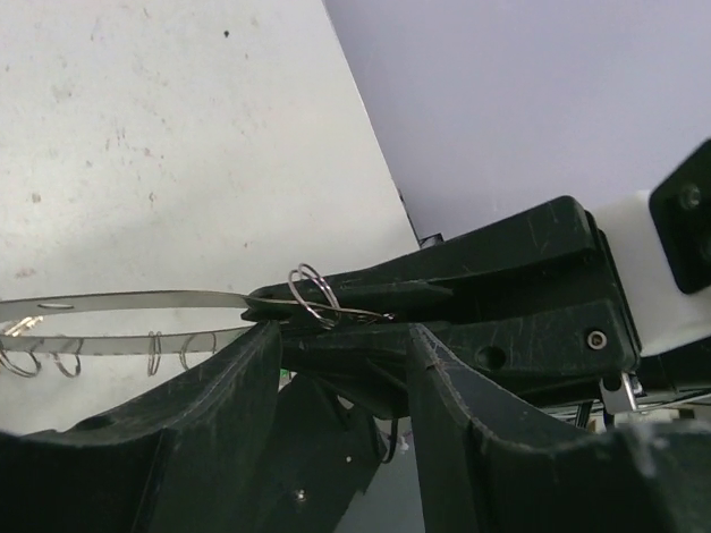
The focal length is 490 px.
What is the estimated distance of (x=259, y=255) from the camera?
1.374 ft

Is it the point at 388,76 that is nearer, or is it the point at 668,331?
the point at 668,331

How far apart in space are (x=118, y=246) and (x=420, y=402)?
263 mm

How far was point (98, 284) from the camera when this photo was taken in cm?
29.3

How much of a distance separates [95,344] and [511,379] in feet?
0.681

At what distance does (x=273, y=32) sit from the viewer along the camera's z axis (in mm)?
527

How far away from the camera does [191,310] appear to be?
344mm

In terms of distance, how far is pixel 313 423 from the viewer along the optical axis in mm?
416

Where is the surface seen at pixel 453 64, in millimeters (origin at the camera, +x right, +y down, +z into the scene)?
(134, -278, 676)

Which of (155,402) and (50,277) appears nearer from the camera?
(155,402)

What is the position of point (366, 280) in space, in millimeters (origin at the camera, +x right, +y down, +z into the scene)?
(4, 5, 170)

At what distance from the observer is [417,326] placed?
0.470 ft

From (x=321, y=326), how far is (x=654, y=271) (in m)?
0.118

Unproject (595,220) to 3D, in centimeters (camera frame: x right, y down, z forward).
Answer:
(9.2, -1.7, 18.6)

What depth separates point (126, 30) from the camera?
0.361m

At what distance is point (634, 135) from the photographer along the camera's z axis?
61.6 centimetres

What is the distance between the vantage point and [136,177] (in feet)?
1.099

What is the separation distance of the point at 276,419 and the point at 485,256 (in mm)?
268

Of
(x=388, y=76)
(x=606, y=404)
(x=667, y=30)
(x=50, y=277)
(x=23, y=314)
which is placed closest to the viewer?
(x=606, y=404)

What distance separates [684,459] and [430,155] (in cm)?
72.7

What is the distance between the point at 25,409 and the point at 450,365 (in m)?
0.237

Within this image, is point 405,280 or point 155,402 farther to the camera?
point 405,280

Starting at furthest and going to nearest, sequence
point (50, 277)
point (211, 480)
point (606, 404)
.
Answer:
point (50, 277), point (606, 404), point (211, 480)
